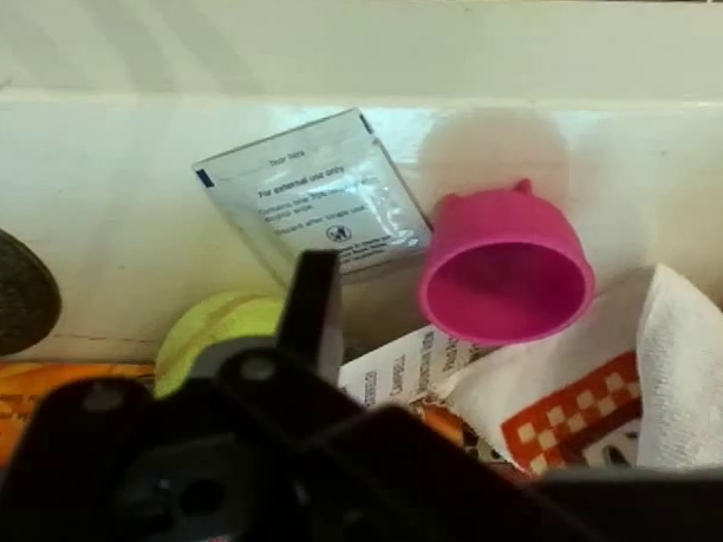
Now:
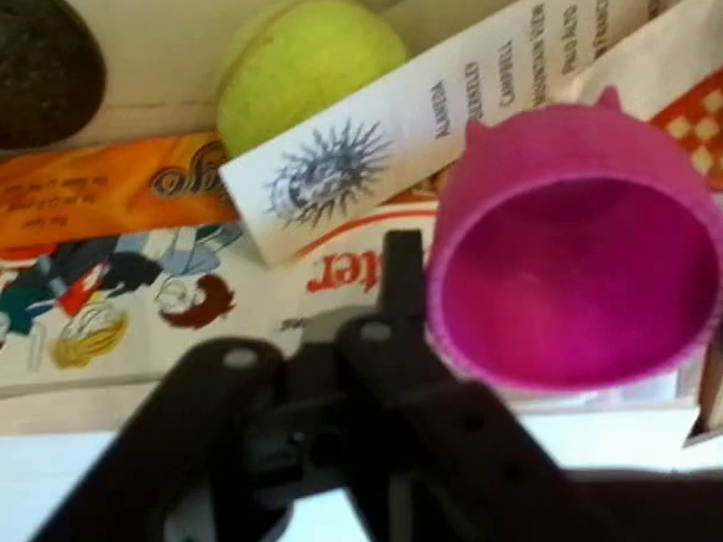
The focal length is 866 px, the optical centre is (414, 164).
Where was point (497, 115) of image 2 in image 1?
[387, 401]
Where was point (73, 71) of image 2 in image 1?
[33, 310]
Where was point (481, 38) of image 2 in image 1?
[382, 354]
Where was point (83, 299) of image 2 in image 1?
hidden
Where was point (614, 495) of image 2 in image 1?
on the gripper
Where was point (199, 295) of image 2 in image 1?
hidden
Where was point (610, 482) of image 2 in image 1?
on the gripper
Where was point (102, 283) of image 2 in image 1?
hidden
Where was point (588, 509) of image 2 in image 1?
on the gripper
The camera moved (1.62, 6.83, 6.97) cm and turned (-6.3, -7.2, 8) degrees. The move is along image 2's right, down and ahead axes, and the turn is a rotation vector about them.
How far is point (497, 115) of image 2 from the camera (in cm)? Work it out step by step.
In image 1: (387, 401)
Lens distortion: small
With the camera's turn undone = (387, 401) rotated by (6.3, 7.2, -8) degrees = (521, 296)
Shift in y = 296 - 115 = 181 px
Pixels from centre = 296 - 164 = 132 px
Depth = (focal length * move down - pixels from centre * move ahead) / shift = (866 * 6.83 - 132 * 6.97) / 181 = (5914.78 - 920.04) / 181 = 4994.74 / 181 = 27.6 cm
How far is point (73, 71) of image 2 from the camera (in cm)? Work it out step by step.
In image 1: (33, 310)
Lens distortion: small
With the camera's turn undone = (33, 310) rotated by (6.3, 7.2, -8) degrees = (177, 251)
Shift in y = 251 - 71 = 180 px
Pixels from centre = 251 - 164 = 87 px
Depth = (focal length * move down - pixels from centre * move ahead) / shift = (866 * 6.83 - 87 * 6.97) / 180 = (5914.78 - 606.39) / 180 = 5308.39 / 180 = 29.5 cm
